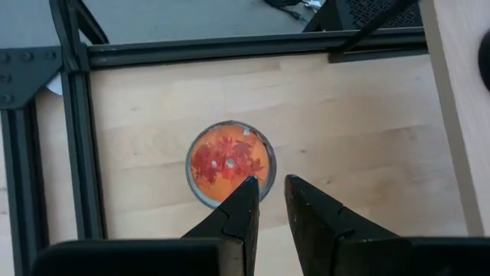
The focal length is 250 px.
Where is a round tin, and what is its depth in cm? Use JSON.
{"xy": [230, 154], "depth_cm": 22.4}
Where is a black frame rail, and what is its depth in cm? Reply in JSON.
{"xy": [29, 64], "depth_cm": 23.9}
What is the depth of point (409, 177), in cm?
33.2
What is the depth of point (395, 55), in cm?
34.5
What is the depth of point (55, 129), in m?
0.260
